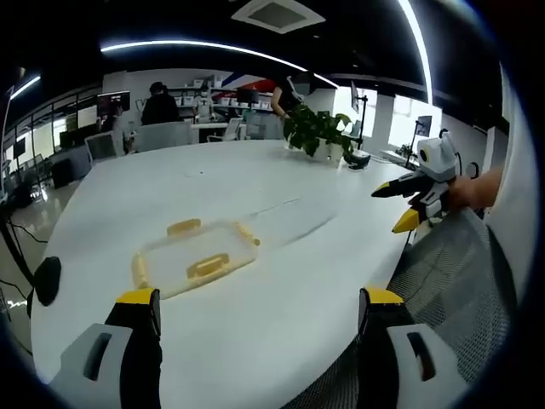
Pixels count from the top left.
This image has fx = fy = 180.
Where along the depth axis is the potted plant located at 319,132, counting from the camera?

Along the camera's viewing axis, the potted plant located at 319,132 is 78.4cm out.

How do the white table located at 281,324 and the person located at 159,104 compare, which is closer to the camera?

Checking the white table located at 281,324 against the person located at 159,104, the one with less depth is the white table.

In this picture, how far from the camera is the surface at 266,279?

The distance between the lens and the surface at 266,279 is 23.4cm.

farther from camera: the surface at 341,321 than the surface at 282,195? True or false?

False.

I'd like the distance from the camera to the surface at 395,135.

The depth of the surface at 395,135 is 407.6cm.

